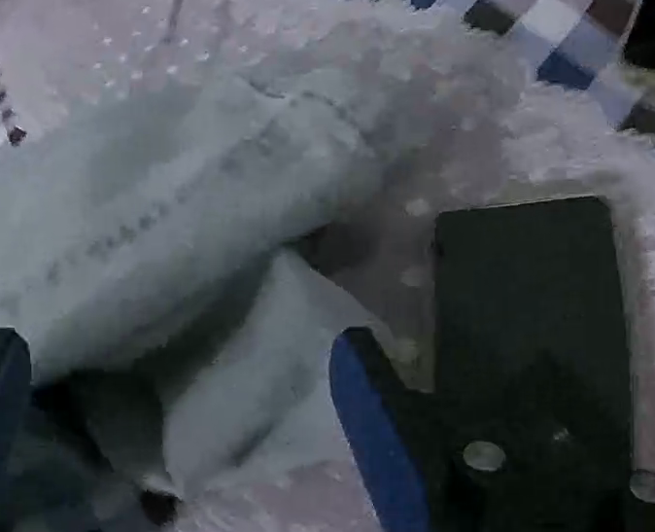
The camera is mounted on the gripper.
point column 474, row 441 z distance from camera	0.08 m
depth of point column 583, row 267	0.22 m
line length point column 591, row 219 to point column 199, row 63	0.31 m
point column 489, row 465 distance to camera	0.08 m
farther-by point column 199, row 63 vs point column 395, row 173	0.14 m
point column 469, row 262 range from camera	0.23 m
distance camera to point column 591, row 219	0.23 m
